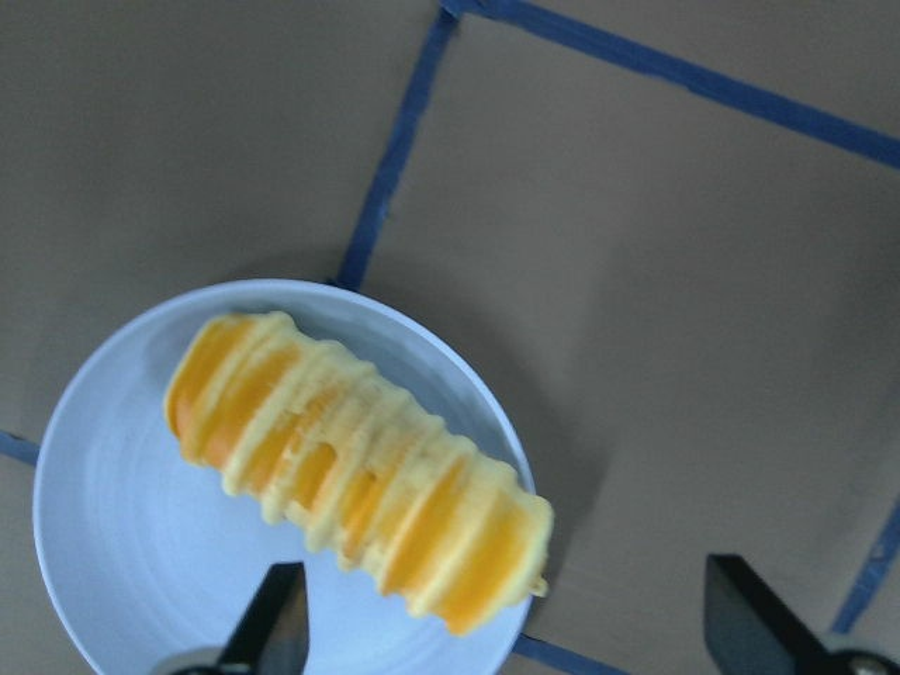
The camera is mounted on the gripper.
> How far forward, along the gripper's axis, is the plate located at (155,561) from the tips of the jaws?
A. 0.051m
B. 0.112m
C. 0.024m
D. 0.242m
B. 0.112m
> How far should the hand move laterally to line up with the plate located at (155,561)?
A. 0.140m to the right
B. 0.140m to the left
B. 0.140m to the left
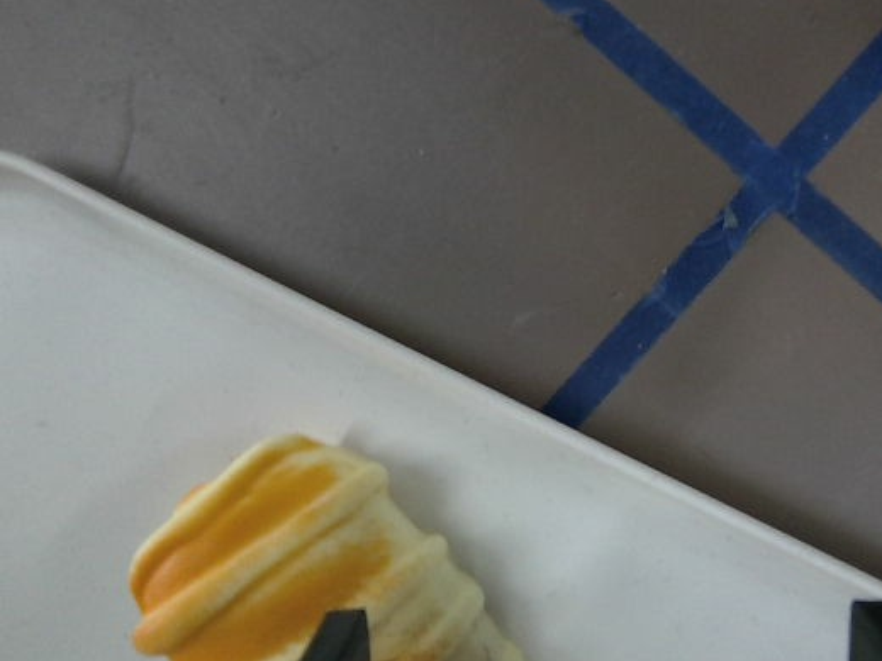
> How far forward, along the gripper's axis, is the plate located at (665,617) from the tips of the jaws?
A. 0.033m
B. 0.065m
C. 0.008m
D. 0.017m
A. 0.033m
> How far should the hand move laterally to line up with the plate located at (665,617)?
0.017m to the right
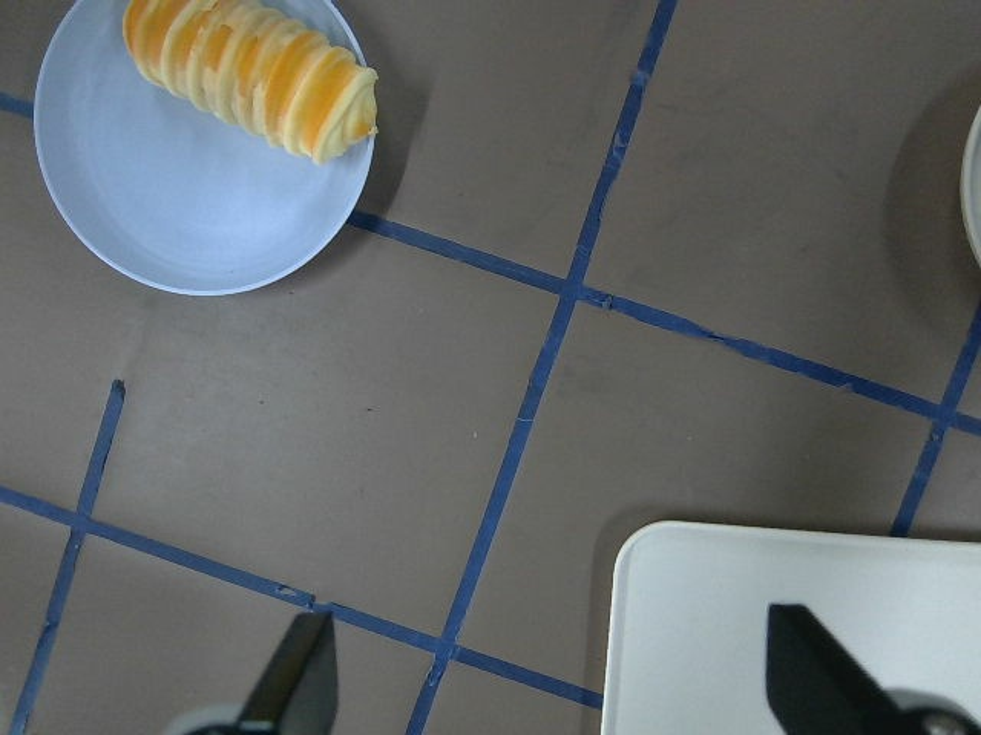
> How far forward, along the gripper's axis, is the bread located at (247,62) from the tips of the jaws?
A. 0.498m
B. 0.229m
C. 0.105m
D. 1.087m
B. 0.229m
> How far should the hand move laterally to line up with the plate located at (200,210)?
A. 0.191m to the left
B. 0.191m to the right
A. 0.191m to the left
